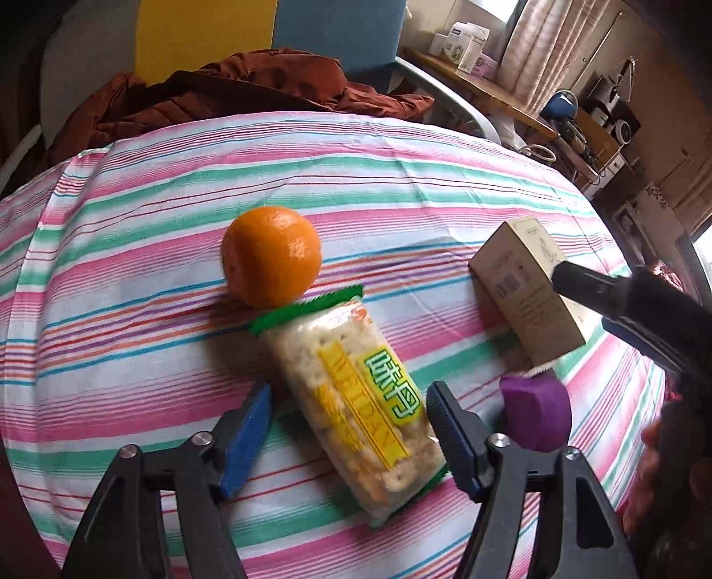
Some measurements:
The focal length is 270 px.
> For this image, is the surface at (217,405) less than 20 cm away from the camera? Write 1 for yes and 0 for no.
1
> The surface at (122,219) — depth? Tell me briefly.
The surface at (122,219) has a depth from the camera of 13.9 cm.
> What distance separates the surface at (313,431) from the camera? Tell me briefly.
The range from the camera to the surface at (313,431) is 11.9 cm.
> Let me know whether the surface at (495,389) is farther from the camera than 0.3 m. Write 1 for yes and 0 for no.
0
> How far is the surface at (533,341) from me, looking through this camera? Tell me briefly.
The depth of the surface at (533,341) is 15.8 cm.
